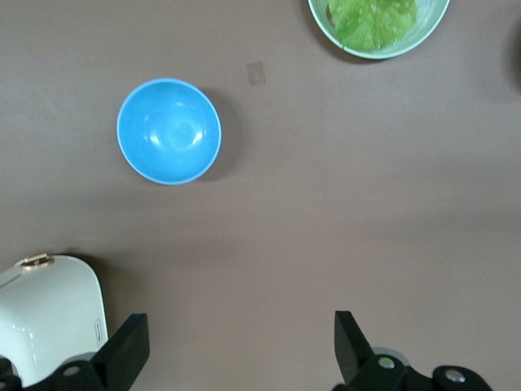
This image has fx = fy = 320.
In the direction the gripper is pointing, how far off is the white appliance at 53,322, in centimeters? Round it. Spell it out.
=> twenty-one centimetres
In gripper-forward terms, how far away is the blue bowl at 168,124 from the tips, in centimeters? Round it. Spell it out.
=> thirty centimetres
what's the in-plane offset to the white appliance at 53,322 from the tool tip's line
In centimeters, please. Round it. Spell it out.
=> left twenty-five centimetres, then down eleven centimetres
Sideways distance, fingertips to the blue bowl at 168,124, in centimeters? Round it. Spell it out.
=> left thirteen centimetres
